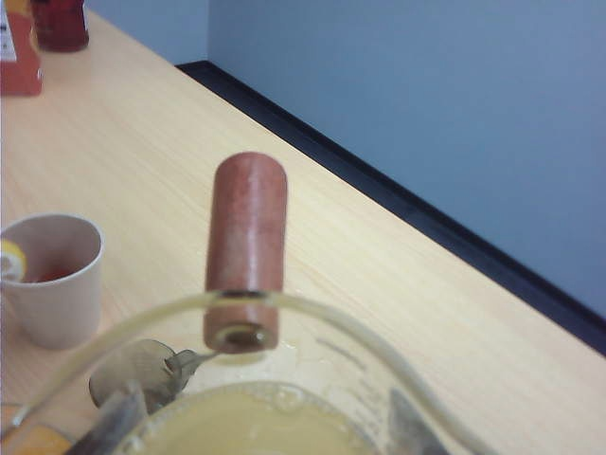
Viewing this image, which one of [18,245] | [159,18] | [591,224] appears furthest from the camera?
[159,18]

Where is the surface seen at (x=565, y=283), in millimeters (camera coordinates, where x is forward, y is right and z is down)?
(1536, 913, 205)

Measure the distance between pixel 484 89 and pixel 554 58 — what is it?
0.744ft

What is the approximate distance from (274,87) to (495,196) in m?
1.203

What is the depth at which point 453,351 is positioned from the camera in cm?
42.8

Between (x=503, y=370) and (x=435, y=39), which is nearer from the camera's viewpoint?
(x=503, y=370)

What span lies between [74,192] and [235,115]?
0.942 ft

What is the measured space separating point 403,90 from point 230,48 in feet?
3.544

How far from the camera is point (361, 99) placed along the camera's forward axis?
182.2 centimetres

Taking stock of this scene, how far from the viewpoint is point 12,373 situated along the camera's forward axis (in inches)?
12.93

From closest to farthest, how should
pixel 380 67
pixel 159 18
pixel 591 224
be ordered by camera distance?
pixel 591 224 → pixel 380 67 → pixel 159 18

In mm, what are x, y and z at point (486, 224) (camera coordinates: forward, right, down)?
(1660, 683, -8)

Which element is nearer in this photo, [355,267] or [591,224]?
[355,267]

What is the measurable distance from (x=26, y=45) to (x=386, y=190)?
1.534 meters

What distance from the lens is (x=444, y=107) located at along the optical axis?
157.4 centimetres

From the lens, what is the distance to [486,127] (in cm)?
149.5

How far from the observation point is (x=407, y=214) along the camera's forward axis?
1.830 metres

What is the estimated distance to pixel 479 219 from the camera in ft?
5.478

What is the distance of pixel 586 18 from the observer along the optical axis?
46.08 inches

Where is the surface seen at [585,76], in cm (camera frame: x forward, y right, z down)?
(122.7, 78.9, -42.6)

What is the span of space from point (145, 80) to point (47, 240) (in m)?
0.467

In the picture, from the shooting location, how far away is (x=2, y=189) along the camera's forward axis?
0.471 m
